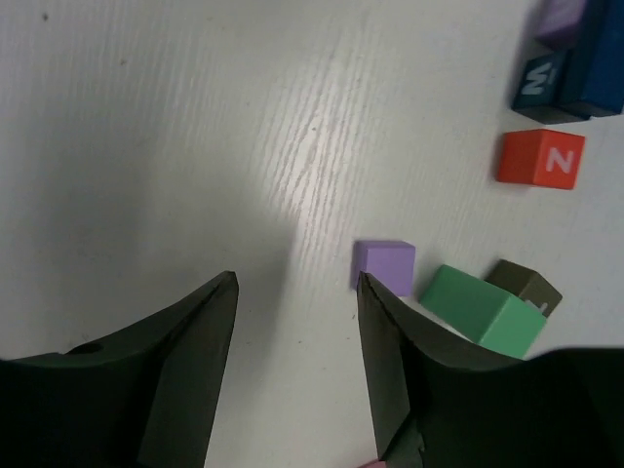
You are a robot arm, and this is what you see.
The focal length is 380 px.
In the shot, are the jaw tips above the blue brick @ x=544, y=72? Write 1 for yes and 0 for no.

0.

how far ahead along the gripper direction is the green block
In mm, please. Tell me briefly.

The green block: 12 millimetres.

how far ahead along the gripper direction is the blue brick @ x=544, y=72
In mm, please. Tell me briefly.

The blue brick @ x=544, y=72: 120 millimetres.

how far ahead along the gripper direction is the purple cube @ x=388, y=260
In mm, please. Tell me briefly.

The purple cube @ x=388, y=260: 43 millimetres.

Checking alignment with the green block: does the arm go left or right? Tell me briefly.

Going by the photo, right.

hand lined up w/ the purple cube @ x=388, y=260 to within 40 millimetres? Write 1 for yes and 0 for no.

0

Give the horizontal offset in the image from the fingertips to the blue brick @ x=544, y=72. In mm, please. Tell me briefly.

Approximately 132 millimetres right.

